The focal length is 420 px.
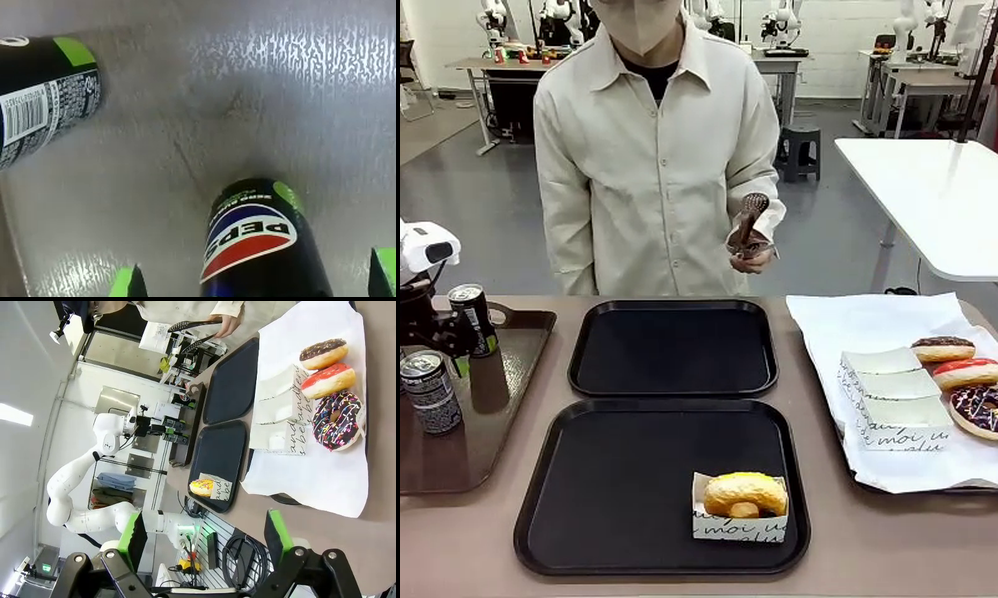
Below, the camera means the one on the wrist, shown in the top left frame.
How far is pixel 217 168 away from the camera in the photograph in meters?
0.226

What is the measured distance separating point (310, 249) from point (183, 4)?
133 millimetres

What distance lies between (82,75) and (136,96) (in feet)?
0.125

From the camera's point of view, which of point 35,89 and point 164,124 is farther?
point 164,124

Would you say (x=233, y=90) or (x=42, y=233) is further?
(x=42, y=233)

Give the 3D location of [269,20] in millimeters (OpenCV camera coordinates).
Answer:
(35, -64, 202)

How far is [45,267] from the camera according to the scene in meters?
0.260

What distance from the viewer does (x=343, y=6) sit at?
0.640ft

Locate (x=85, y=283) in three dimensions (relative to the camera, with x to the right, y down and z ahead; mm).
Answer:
(-74, 88, 259)

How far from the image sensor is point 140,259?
0.249 meters

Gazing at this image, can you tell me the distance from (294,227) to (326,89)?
0.081 metres

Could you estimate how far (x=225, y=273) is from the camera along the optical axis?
0.461 ft

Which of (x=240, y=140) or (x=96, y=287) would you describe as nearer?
(x=240, y=140)

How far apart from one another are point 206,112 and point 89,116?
6.1cm

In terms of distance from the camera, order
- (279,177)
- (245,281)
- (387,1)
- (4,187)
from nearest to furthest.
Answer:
(245,281)
(387,1)
(279,177)
(4,187)

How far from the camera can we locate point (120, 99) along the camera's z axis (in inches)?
8.71

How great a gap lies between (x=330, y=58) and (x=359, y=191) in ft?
0.249

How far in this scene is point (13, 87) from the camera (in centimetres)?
13.1

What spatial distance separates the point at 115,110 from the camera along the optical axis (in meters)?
0.223

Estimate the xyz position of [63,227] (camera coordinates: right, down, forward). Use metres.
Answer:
(-0.084, 0.049, 0.248)

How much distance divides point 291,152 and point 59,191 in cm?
13.6

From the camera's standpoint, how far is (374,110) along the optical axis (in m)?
0.208

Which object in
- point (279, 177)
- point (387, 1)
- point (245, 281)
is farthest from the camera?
point (279, 177)
